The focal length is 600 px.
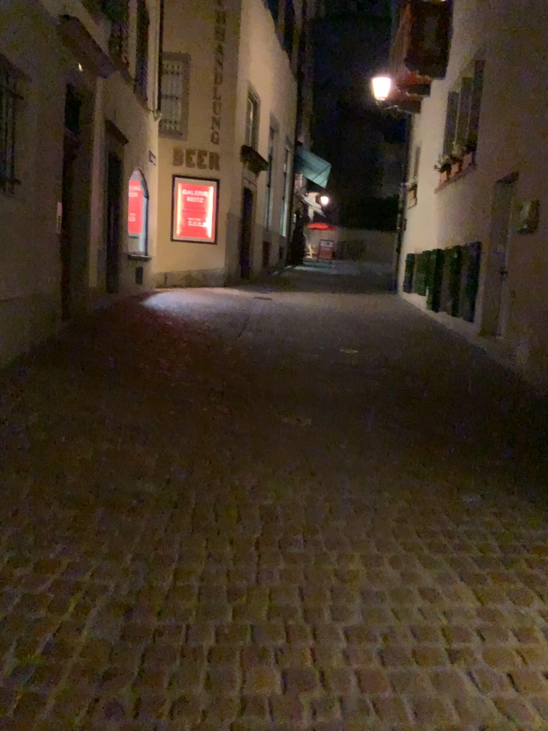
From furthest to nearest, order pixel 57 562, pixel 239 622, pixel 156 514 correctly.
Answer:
pixel 156 514 → pixel 57 562 → pixel 239 622

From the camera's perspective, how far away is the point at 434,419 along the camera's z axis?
425cm

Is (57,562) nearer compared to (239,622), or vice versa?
(239,622)

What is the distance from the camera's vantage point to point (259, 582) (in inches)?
87.8

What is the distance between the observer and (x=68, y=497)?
284cm

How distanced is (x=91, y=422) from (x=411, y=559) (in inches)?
89.4

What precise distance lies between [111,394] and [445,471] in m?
2.45

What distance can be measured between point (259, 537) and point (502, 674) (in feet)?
3.59

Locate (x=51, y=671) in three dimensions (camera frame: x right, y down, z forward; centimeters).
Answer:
(-64, 91, 175)

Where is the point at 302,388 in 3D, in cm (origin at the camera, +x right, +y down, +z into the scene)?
(24, 25, 493)

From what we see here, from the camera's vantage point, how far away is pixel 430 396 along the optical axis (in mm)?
4797

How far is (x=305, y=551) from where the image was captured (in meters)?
2.45

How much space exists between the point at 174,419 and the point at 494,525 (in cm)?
216

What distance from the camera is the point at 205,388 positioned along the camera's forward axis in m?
4.82

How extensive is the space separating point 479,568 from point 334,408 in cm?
217

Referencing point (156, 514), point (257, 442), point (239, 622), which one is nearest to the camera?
point (239, 622)

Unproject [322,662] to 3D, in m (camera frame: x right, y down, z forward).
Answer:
(0.15, 0.92, 1.82)

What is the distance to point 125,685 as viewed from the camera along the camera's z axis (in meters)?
1.72

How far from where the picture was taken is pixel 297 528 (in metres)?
2.65

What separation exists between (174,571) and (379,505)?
1.08 meters

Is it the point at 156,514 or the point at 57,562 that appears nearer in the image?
the point at 57,562

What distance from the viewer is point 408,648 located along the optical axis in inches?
74.1
